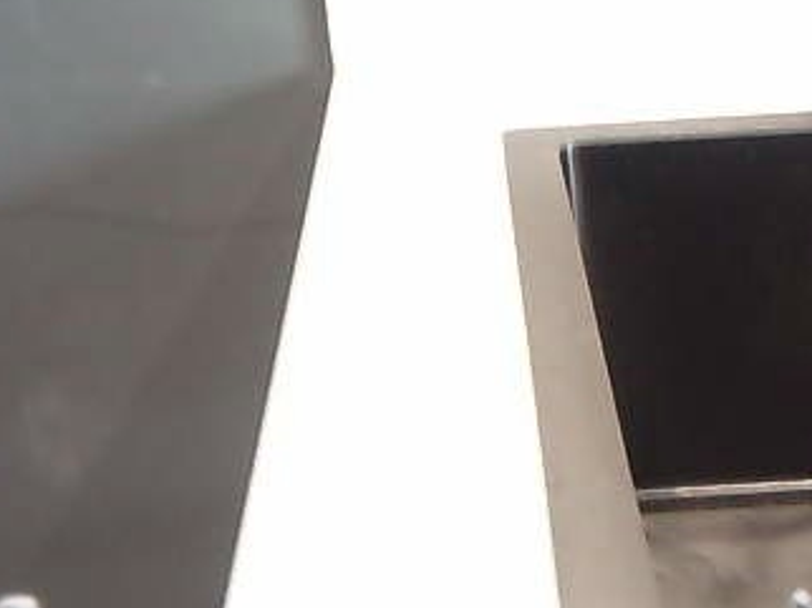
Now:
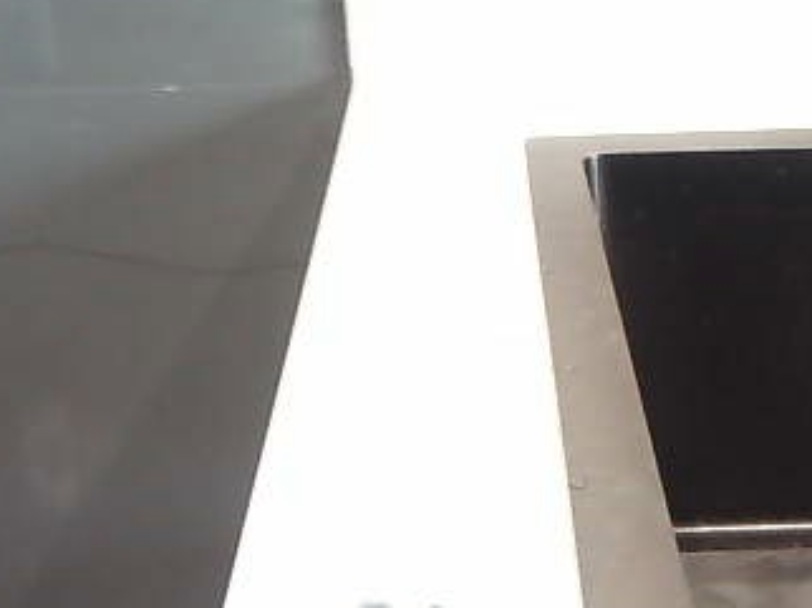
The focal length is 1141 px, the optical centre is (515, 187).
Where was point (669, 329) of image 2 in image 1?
[647, 306]
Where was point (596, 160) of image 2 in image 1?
[571, 150]
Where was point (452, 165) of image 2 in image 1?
[432, 158]
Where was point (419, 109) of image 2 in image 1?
[399, 99]
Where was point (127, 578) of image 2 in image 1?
[132, 549]
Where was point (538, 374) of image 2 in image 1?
[517, 374]
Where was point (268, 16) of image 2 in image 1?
[247, 6]
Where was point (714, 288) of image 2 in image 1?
[689, 267]
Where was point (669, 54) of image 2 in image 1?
[643, 34]
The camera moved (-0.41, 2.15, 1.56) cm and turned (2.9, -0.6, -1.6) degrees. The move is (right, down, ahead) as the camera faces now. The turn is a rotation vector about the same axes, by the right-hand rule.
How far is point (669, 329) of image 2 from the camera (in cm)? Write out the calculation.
In image 1: (647, 306)
Lens distortion: small
Without the rotation = (647, 306) rotated by (-2.9, 0.6, 1.6) degrees = (656, 369)
Parallax in y = 369 - 329 = 40 px
Pixels from centre = 369 - 187 = 182 px
Depth = (focal length * move down - pixels from centre * move ahead) / parallax = (1141 * 2.15 - 182 * 1.56) / 40 = (2453.15 - 283.92) / 40 = 2169.23 / 40 = 54.2 cm
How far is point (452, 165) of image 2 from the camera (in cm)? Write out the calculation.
In image 1: (432, 158)
Lens distortion: small
Without the rotation = (432, 158) rotated by (-2.9, 0.6, 1.6) degrees = (444, 214)
Parallax in y = 214 - 165 = 49 px
Pixels from centre = 214 - 187 = 27 px
Depth = (focal length * move down - pixels from centre * move ahead) / parallax = (1141 * 2.15 - 27 * 1.56) / 49 = (2453.15 - 42.12) / 49 = 2411.03 / 49 = 49.2 cm
